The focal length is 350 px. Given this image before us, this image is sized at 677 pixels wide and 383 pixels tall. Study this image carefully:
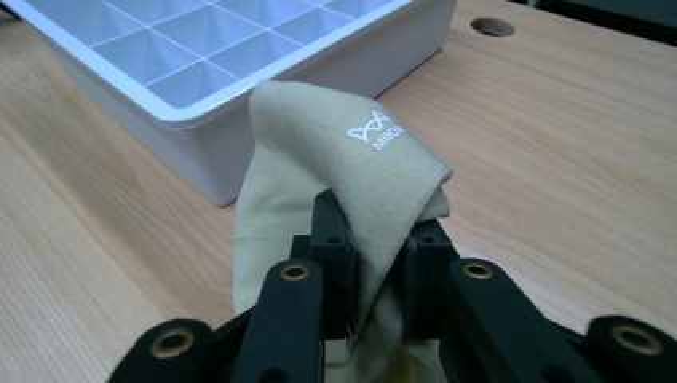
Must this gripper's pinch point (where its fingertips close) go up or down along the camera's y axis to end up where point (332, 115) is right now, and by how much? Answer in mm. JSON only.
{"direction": "up", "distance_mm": 26}

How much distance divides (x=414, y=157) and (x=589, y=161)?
9.74 inches

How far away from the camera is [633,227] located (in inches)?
8.69

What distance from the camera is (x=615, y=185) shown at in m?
0.243

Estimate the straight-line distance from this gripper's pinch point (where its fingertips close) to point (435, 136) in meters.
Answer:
0.181

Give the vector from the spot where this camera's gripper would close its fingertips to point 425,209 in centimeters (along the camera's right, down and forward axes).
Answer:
(1.2, -0.2, -3.1)

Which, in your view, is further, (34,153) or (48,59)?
(48,59)

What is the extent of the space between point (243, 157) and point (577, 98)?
0.975 feet

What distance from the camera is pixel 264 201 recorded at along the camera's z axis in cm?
12.2

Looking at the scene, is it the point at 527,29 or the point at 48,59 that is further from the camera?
the point at 527,29

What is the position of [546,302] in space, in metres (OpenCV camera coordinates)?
(0.114, 0.061, 0.188)

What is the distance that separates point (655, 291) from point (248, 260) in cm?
22.4

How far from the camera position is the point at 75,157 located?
0.826ft

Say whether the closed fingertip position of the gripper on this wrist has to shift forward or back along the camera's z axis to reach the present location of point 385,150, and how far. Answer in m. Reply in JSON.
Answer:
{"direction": "back", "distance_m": 0.030}

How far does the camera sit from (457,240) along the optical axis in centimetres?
21.3

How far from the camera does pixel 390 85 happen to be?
1.011 ft

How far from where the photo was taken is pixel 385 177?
0.265ft

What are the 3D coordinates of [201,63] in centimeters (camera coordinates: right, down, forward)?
(-9.2, -8.7, 23.3)

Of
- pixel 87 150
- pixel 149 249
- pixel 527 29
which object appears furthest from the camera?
pixel 527 29

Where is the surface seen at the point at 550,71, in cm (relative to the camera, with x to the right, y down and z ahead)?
(20.7, -11.7, 33.7)

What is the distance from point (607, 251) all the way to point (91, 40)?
421 mm

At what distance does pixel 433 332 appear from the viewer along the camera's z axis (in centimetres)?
7.8

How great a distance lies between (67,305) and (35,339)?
18 millimetres

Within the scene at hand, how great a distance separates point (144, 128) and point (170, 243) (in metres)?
0.079

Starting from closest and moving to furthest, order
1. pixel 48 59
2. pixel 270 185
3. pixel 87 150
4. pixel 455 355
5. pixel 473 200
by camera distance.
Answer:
pixel 455 355 → pixel 270 185 → pixel 473 200 → pixel 87 150 → pixel 48 59

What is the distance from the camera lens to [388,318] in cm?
8.6

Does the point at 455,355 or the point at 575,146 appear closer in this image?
the point at 455,355
